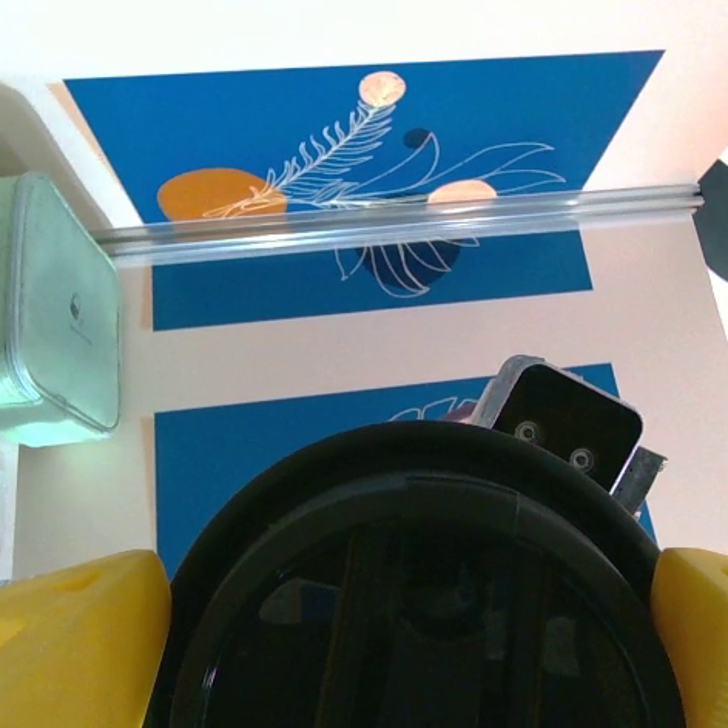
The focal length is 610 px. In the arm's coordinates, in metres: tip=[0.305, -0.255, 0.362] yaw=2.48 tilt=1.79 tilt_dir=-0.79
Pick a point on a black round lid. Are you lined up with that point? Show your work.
Black round lid: pixel (414, 591)
Going straight down, the gripper lands at: (306, 602)
Error right in the picture ~ 0.006 m
Error up in the picture ~ -0.006 m
Picture right, in the arm's axes = (cos(yaw), sin(yaw)) = (cos(2.48), sin(2.48)) = (-0.789, 0.614)
Picture up, in the arm's axes = (-sin(yaw), cos(yaw)) = (-0.614, -0.789)
Move = error right * picture right + error up * picture up = 0.006 * (-0.789, 0.614) + (-0.006) * (-0.614, -0.789) = (-0.001, 0.008) m
Target = tip + move = (0.305, -0.255) + (-0.001, 0.008) = (0.304, -0.247) m
Distance to move = sqrt((-0.001)**2 + 0.008**2) = 0.008 m
Lined up (within 0.02 m)? 0.008 < 0.02, so yes
